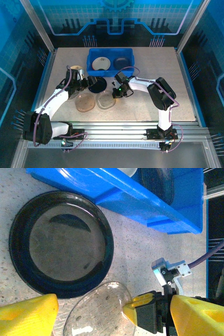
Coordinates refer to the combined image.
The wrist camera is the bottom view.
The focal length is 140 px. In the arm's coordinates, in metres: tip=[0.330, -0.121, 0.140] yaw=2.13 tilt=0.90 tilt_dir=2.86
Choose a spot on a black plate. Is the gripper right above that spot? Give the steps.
Black plate: pixel (61, 243)
Where the gripper would land: (53, 282)
Error right in the picture: about 0.011 m
Error up in the picture: about 0.053 m
Picture right, in the arm's axes = (cos(yaw), sin(yaw)) = (cos(2.13), sin(2.13)) = (-0.531, 0.848)
Picture up, in the arm's axes = (-sin(yaw), cos(yaw)) = (-0.848, -0.531)
Move = error right * picture right + error up * picture up = 0.011 * (-0.531, 0.848) + 0.053 * (-0.848, -0.531) = (-0.051, -0.019) m
Target = tip + move = (0.330, -0.121) + (-0.051, -0.019) = (0.279, -0.140) m
Length of the move = sqrt((-0.051)^2 + (-0.019)^2) = 0.054 m
Lined up (within 0.02 m)? 0.054 >= 0.02, so no
